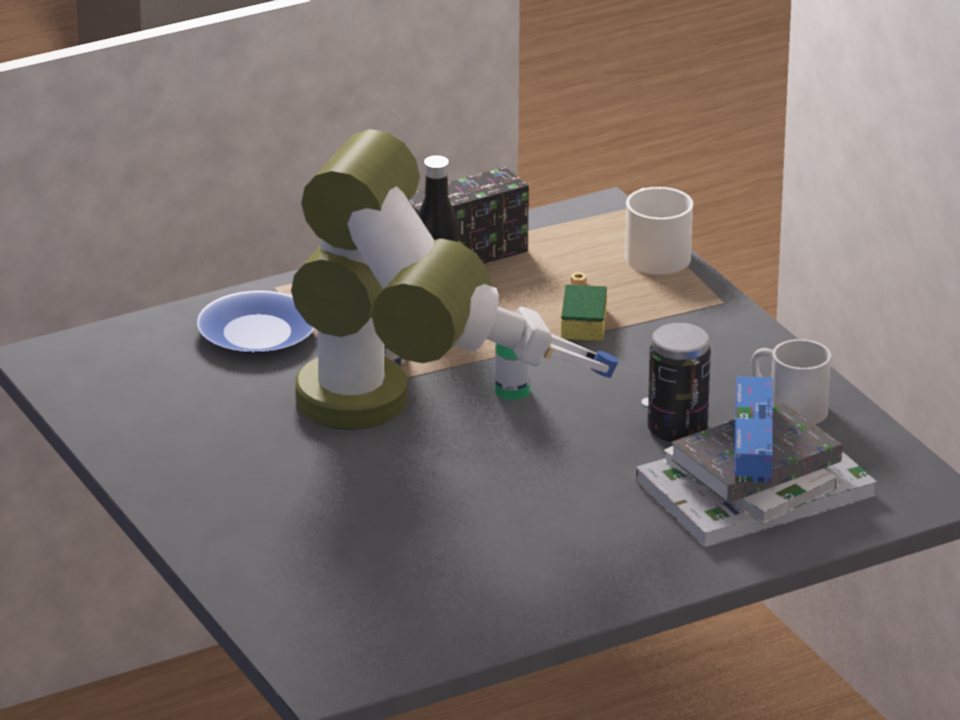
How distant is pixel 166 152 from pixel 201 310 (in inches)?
14.46

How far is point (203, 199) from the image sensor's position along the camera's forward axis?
18.855 feet

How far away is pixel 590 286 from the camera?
5381 millimetres

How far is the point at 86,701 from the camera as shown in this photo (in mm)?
6012

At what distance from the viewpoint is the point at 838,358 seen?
584.3 centimetres

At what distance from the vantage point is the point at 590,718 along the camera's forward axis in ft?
19.616

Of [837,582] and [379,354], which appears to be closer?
[379,354]

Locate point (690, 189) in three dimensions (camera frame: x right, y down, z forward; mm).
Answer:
(384, -311, 7387)

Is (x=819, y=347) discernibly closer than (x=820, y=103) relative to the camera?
Yes

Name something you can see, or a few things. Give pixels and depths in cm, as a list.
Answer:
- mug (799, 376): 511.2 cm
- cylinder (606, 361): 500.2 cm

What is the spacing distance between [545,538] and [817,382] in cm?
44.1

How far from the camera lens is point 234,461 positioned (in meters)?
5.074

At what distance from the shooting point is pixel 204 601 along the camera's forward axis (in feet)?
15.771

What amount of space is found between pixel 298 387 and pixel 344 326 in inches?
5.38

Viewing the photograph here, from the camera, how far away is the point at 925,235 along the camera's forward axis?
554.5 centimetres

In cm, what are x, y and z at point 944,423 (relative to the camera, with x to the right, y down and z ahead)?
(64.5, 8.8, 562.3)

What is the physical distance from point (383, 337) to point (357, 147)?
0.258 metres

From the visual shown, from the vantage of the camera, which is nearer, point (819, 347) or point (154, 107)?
point (819, 347)
